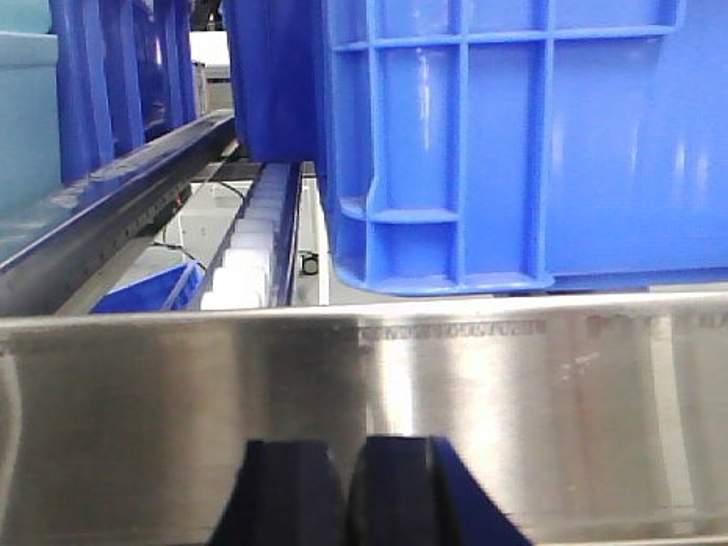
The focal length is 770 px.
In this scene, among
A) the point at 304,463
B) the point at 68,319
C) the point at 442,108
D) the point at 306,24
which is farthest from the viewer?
the point at 306,24

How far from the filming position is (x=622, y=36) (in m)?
0.24

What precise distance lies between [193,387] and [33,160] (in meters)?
0.29

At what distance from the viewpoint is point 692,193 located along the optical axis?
0.27 meters

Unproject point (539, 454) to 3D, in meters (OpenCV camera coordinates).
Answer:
(0.047, 0.049, 0.212)

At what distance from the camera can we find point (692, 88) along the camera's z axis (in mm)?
253

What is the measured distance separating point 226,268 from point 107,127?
0.24 m

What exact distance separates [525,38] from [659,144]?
0.06 meters

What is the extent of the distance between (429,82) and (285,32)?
0.43m

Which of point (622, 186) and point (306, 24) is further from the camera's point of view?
point (306, 24)

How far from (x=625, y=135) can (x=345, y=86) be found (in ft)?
0.31

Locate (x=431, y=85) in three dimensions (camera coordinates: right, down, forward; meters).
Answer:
(0.021, -0.059, 0.247)

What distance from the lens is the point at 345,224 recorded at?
276 mm

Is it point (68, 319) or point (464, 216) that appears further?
point (464, 216)

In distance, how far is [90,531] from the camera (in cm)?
20.5

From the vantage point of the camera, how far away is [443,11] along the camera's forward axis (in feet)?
0.79

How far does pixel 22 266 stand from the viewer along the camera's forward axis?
0.925ft

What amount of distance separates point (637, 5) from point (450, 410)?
138mm

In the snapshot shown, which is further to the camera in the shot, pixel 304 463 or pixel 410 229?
pixel 410 229

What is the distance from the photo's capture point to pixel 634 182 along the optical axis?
0.26 meters

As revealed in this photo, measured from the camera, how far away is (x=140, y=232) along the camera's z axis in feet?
1.62

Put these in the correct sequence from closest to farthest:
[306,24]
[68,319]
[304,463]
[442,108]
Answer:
[304,463] → [68,319] → [442,108] → [306,24]

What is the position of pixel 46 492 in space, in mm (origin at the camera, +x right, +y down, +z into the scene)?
(-84, 58, 202)
